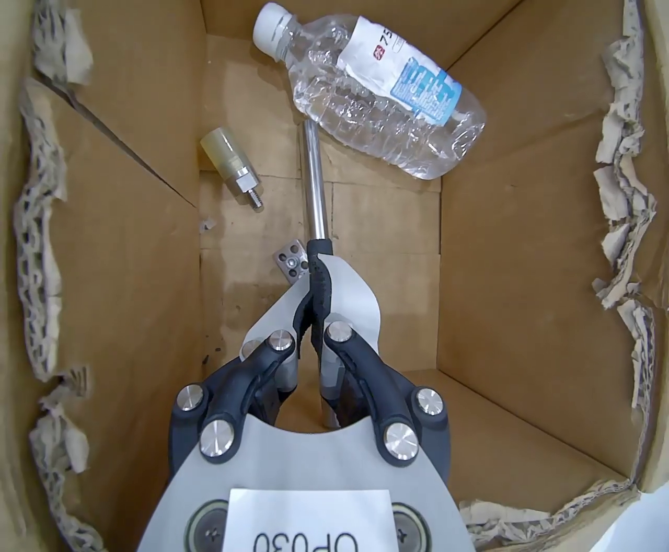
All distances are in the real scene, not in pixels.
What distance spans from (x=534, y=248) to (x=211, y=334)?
0.236m

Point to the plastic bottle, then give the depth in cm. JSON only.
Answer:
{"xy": [377, 95], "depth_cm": 17.0}

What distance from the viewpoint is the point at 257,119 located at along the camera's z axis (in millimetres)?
200

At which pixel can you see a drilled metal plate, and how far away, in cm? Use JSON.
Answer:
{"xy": [289, 260], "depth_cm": 20.2}

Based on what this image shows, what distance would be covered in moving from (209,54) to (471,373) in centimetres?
33.5

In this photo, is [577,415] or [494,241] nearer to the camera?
[577,415]

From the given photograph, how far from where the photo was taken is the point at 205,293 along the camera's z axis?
0.651 feet

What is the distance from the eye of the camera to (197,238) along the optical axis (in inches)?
7.42

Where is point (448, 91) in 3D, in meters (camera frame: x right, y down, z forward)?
(0.091, -0.126, 0.164)

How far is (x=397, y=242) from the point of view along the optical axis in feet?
0.760

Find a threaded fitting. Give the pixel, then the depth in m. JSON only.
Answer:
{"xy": [230, 157], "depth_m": 0.181}

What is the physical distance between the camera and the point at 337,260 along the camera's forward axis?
0.373 ft

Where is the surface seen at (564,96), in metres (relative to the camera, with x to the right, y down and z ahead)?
(0.140, -0.101, 0.124)

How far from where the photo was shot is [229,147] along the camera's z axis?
0.181 metres

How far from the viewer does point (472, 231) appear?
0.203 meters

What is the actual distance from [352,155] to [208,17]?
145mm

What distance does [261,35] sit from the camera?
16.1 centimetres

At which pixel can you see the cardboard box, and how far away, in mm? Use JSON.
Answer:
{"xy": [522, 262], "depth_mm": 160}

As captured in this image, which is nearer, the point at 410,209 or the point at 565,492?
the point at 565,492

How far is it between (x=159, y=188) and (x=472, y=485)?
21.8cm

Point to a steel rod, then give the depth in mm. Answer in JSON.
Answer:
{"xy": [315, 179], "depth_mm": 193}
